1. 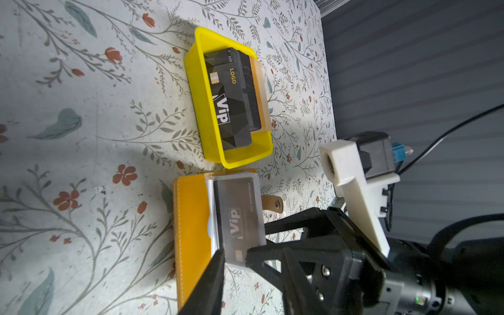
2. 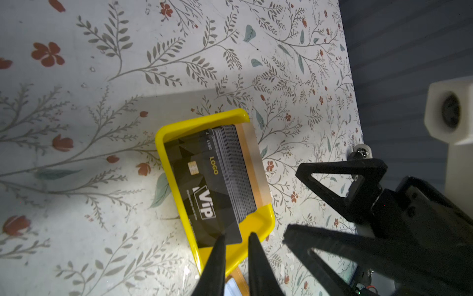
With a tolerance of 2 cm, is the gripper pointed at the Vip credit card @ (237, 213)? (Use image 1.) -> no
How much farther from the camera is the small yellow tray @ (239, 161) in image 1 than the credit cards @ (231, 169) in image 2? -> 4 cm
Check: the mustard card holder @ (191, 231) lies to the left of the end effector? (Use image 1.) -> yes
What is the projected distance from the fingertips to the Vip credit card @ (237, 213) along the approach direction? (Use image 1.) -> approx. 8 cm
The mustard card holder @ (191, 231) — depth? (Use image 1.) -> approx. 14 cm
